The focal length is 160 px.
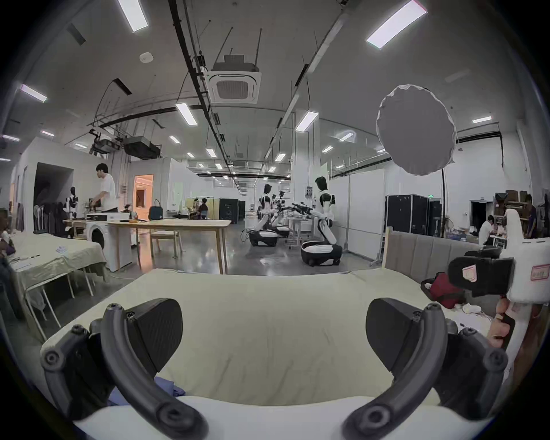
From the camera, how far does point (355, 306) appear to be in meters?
0.714

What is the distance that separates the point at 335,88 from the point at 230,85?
3.668 meters

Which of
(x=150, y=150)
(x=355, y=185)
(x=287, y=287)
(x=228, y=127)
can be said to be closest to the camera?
(x=287, y=287)

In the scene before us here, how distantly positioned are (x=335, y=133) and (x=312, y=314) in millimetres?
8061

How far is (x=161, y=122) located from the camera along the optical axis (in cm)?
541.7

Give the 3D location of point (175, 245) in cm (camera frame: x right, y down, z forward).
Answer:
(-182.7, 46.2, 259.7)

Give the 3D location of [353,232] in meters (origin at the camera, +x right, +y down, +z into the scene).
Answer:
(1.670, 0.248, 3.245)

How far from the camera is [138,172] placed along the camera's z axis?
5332 mm

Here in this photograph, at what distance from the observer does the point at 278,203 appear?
4116mm

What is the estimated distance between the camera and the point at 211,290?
2.822 feet

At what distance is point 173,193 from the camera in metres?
6.068

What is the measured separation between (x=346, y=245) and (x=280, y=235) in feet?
6.800

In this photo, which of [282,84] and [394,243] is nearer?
[394,243]

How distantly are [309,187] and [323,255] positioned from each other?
3784 millimetres

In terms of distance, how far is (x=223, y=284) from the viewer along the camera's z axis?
0.961 meters

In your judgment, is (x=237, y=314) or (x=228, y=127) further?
(x=228, y=127)

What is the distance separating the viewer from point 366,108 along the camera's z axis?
4.669 meters

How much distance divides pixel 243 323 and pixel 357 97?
261.03 inches

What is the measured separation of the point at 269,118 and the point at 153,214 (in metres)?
6.255

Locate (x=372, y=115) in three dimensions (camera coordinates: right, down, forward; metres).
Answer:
(3.932, -4.289, 4.934)

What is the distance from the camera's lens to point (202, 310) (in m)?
0.649

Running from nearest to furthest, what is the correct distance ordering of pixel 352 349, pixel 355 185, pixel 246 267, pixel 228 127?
pixel 352 349, pixel 246 267, pixel 355 185, pixel 228 127

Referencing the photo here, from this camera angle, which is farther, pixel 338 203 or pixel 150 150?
pixel 150 150
